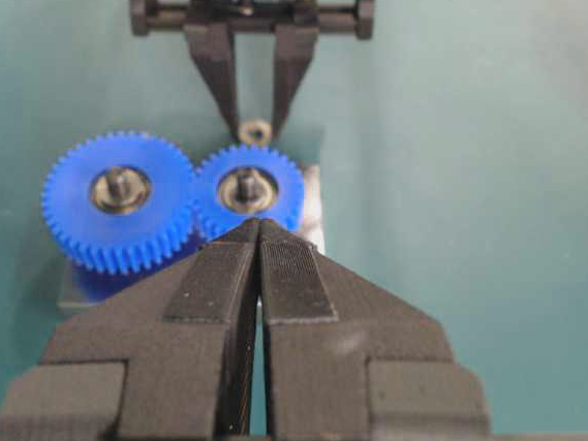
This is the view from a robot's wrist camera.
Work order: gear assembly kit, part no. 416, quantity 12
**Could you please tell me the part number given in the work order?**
Part no. 416

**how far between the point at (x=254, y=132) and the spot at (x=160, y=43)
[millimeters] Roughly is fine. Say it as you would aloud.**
One hundred sixteen millimetres

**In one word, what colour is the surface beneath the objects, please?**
Green

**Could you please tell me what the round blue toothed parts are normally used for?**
They are gears, normally used to transmit rotation and torque between shafts.

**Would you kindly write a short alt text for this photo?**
A robotic gripper is seen above a pair of meshing blue gears, with another set of dark jaws near a small metal ring.

